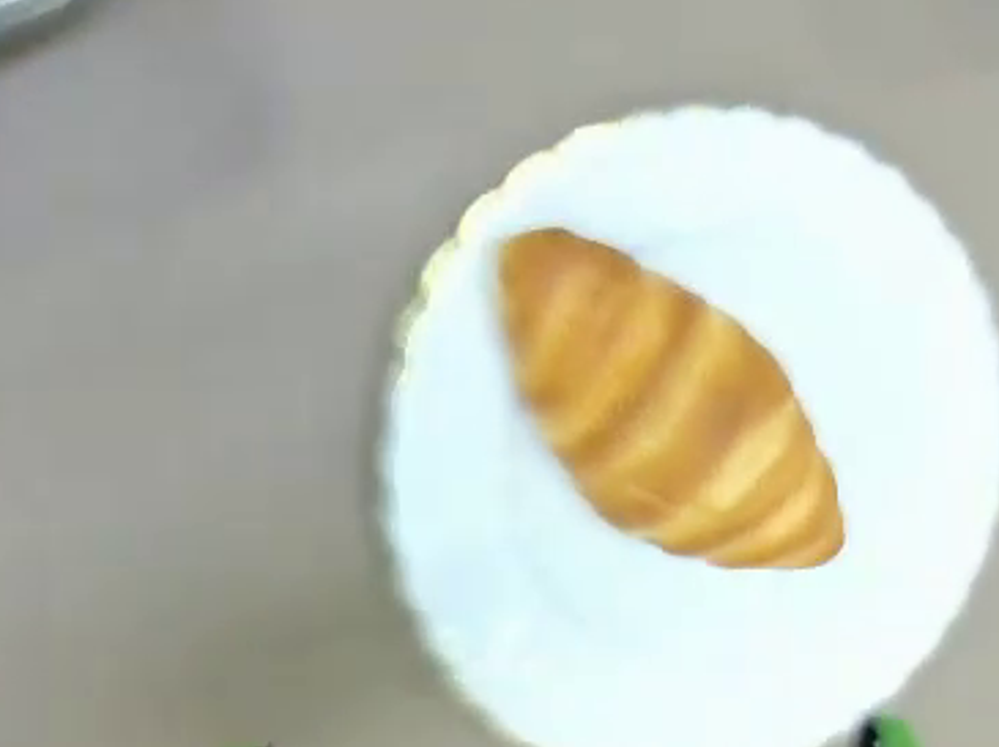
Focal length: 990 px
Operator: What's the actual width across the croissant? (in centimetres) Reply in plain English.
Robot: It's about 6.6 centimeters across.
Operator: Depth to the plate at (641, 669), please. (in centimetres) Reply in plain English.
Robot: Somewhere near 31.9 centimeters.
